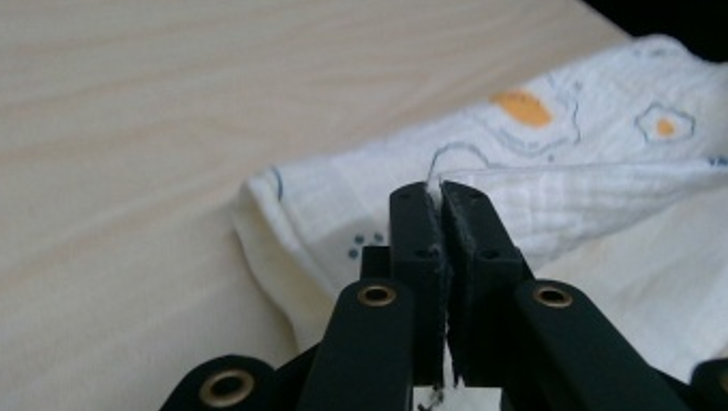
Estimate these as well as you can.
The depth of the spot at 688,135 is 22.1 cm.
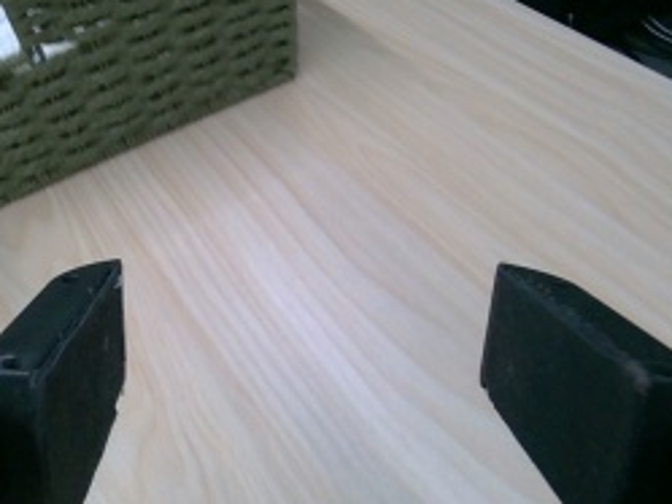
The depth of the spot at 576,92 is 36.7 cm.
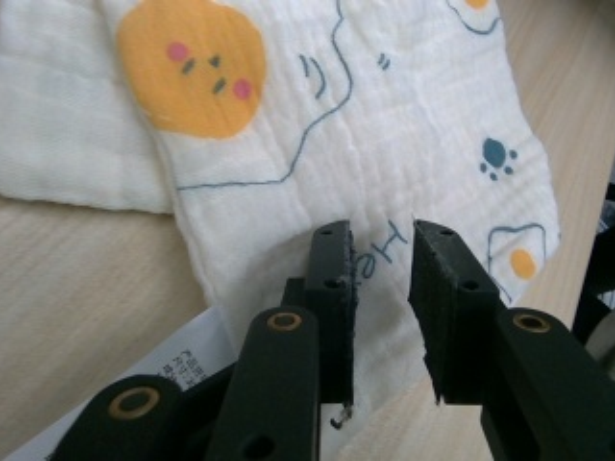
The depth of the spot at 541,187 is 16.2 cm.
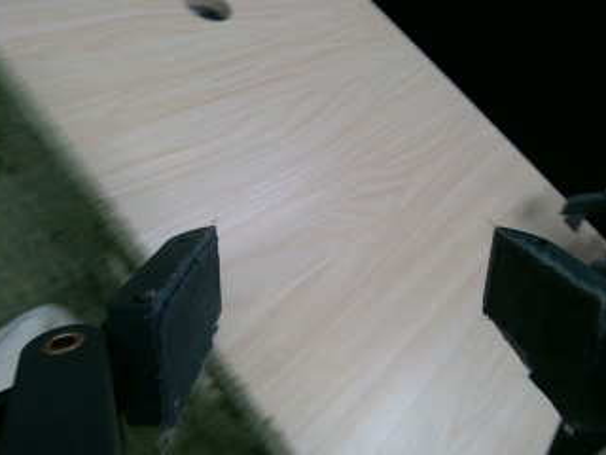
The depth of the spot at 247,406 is 14.2 cm.
